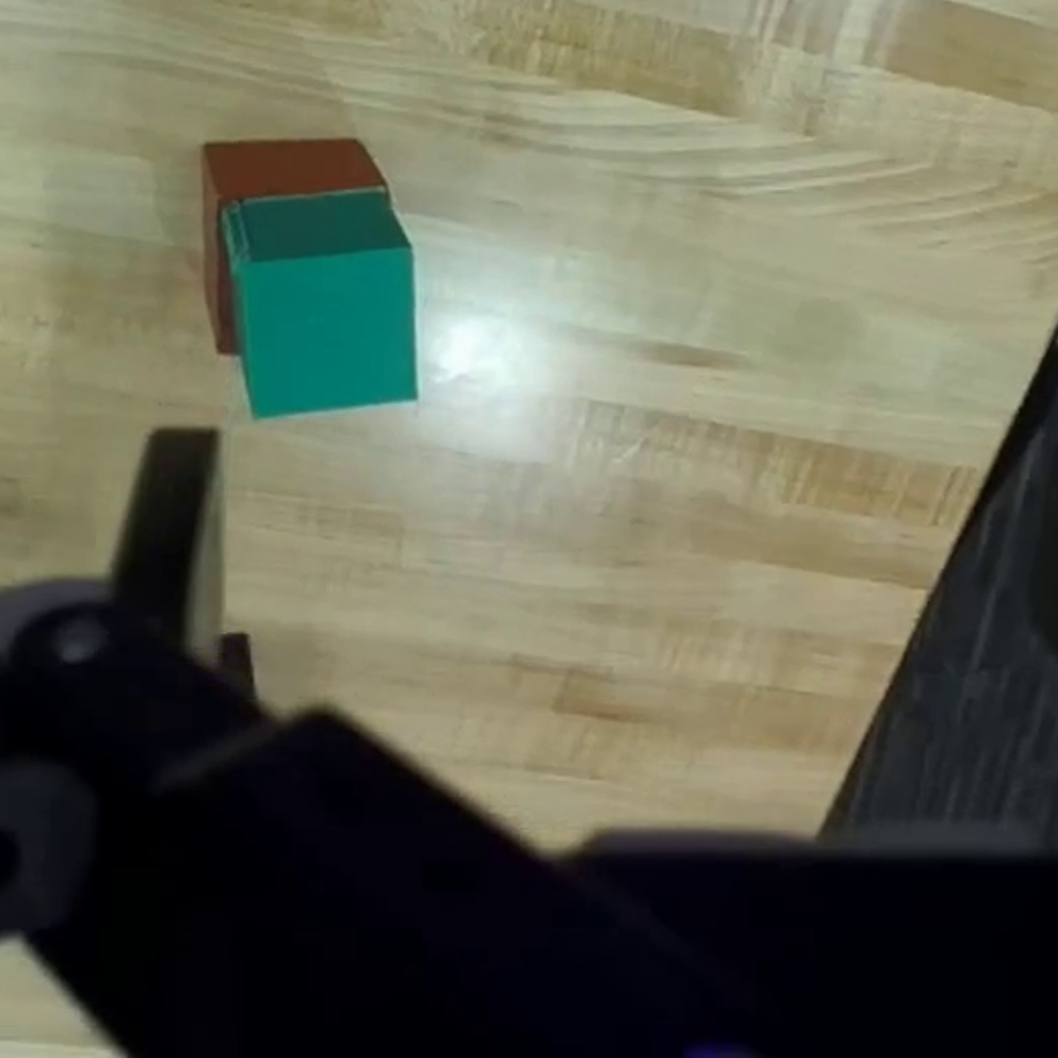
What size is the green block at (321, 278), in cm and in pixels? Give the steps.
Actual size ≈ 5.9 cm
Endpoints: (312, 195), (336, 408)
Size in the image = sqrt((336 - 312)^2 + (408 - 195)^2) = 214 px
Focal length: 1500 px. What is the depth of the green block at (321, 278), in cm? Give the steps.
Depth = focal length * actual size / size in the image = 1500 * 5.9 / 214 = 41.4 cm
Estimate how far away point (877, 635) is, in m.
0.568
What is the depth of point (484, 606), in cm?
53.6
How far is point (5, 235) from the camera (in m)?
0.457
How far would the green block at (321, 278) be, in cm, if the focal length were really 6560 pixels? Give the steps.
Depth = focal length * actual size / size in the image = 6560 * 5.9 / 214 = 180.9 cm
